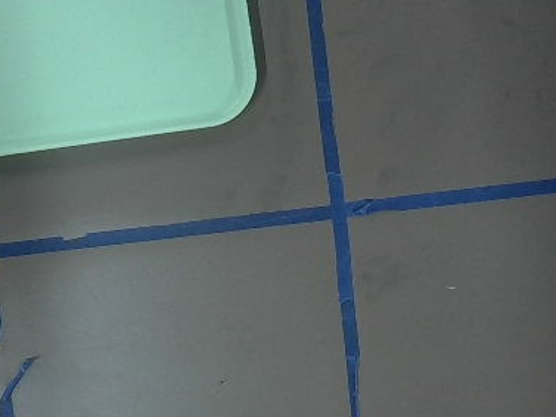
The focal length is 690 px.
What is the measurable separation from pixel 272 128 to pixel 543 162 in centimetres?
18.6

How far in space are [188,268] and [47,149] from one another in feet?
0.406

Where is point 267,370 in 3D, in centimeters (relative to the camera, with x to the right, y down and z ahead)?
(-0.7, 11.2, 47.2)

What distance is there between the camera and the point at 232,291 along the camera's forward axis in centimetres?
46.8

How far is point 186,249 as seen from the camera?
0.466 meters

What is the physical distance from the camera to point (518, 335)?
47.4cm

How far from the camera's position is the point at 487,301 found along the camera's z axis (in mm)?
473

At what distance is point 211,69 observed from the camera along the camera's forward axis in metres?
0.457

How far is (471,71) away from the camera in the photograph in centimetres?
46.4

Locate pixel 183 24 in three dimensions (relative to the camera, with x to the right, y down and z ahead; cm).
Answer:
(-6.2, -12.2, 45.5)

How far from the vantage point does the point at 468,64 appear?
0.463m

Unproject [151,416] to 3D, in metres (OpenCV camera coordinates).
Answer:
(-0.088, 0.145, 0.472)

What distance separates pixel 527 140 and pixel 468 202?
0.189ft

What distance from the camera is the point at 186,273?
467 mm

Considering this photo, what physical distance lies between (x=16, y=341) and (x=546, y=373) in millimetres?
367

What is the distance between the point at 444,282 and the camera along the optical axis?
1.546 ft

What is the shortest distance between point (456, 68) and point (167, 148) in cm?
20.2

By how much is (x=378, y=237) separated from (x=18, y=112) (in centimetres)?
25.6
